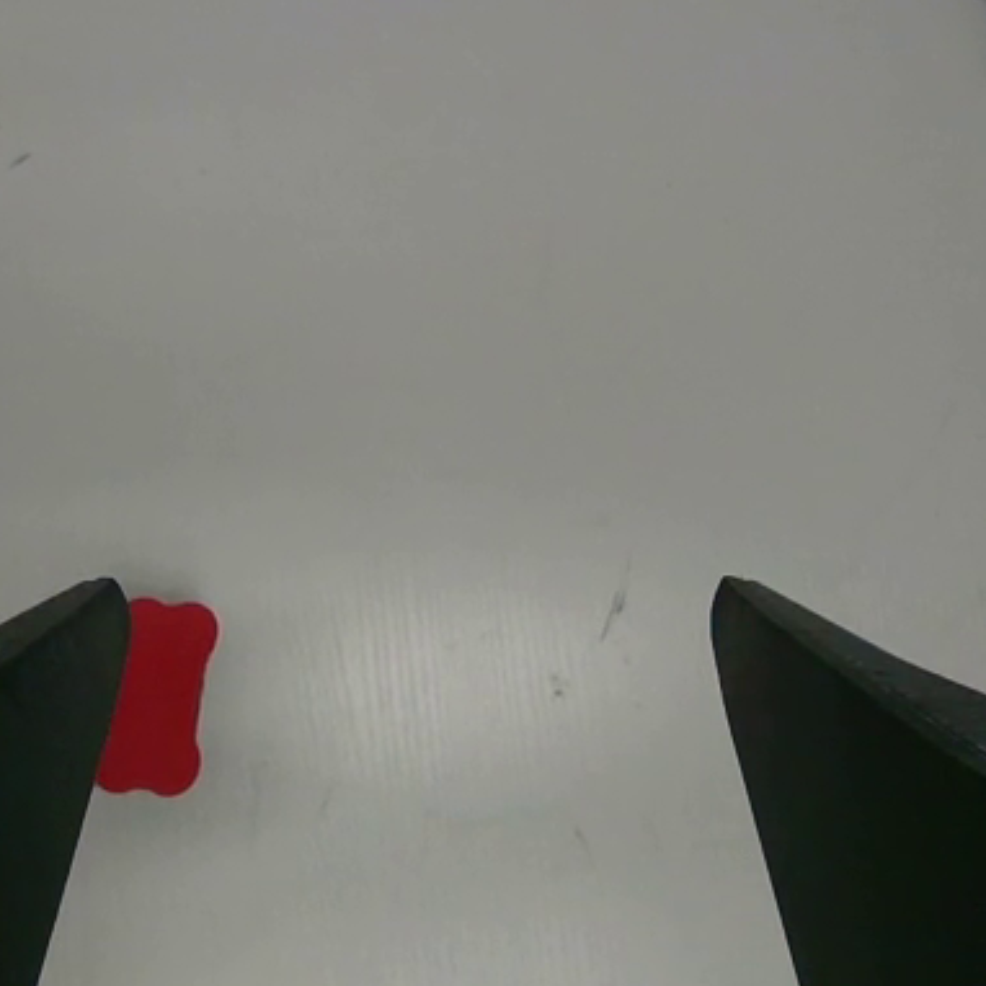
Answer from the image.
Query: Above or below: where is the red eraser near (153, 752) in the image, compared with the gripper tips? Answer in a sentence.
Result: The red eraser near (153, 752) appears below the gripper tips in the image.
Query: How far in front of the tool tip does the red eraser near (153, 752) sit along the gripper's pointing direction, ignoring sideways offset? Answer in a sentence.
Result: Looking down the gripper's axis, the fingertips are behind the red eraser near (153, 752) by 79mm.
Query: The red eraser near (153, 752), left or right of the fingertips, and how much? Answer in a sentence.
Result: Compared with the fingertips, the red eraser near (153, 752) sits off to the side by 100mm left.
